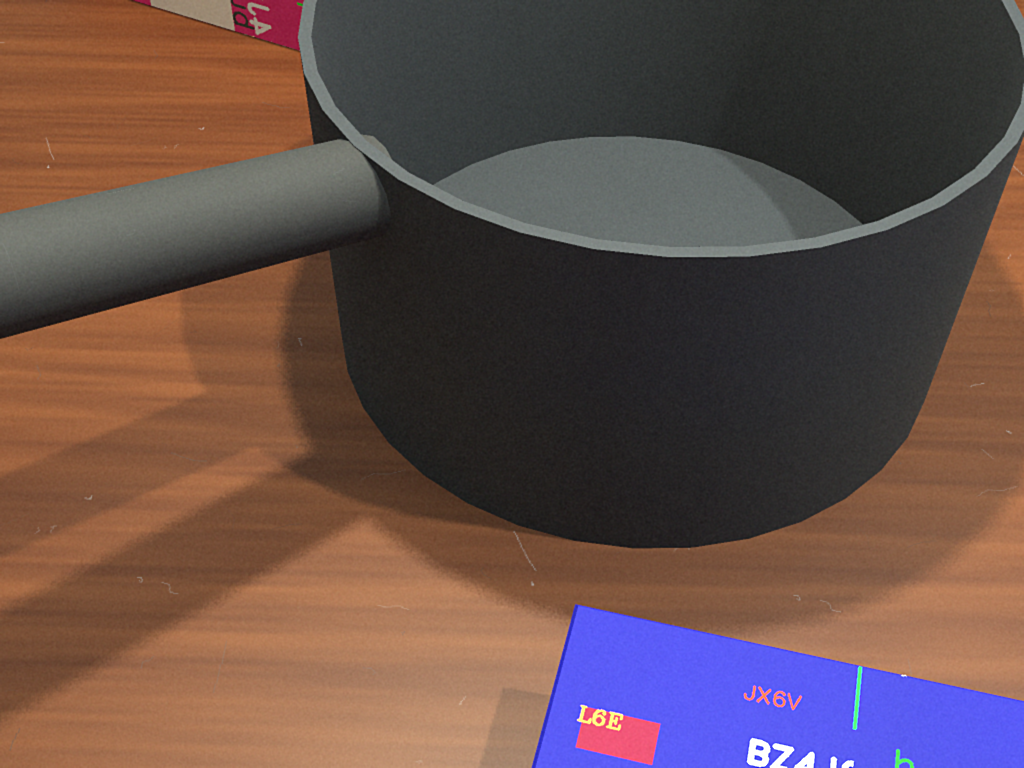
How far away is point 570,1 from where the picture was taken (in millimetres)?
407

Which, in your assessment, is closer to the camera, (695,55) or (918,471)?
(918,471)

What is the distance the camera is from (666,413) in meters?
0.297

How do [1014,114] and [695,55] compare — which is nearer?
[1014,114]

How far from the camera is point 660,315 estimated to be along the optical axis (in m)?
0.275

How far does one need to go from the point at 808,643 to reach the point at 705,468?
4.7 centimetres

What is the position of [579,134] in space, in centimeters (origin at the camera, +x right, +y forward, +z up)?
(2.2, 44.1, 8.0)

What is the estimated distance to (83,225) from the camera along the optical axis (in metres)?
0.252

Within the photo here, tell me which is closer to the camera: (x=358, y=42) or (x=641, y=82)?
(x=358, y=42)

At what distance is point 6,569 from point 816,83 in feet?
0.851

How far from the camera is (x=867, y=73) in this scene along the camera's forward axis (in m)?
0.389

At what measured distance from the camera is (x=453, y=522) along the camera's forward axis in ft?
1.111

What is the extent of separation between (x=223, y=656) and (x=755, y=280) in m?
0.145

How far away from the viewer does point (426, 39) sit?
1.277 ft

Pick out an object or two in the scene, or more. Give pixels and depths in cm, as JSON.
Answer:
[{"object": "pot", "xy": [582, 328], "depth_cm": 28.1}]

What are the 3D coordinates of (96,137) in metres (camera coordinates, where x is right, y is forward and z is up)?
(-0.134, 0.446, 0.080)

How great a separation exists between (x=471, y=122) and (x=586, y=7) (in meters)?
0.048

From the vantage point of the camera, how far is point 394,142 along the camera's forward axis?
0.397 m
